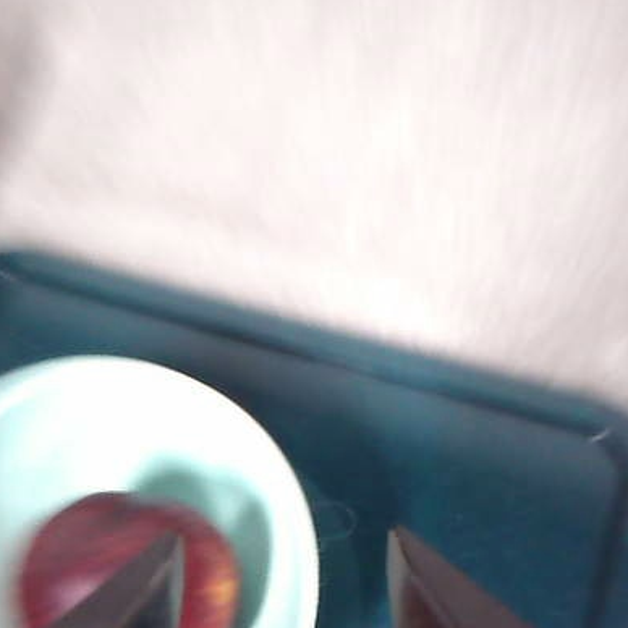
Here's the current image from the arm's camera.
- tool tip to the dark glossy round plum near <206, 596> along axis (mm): 59
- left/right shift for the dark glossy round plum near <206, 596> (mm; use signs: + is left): +21
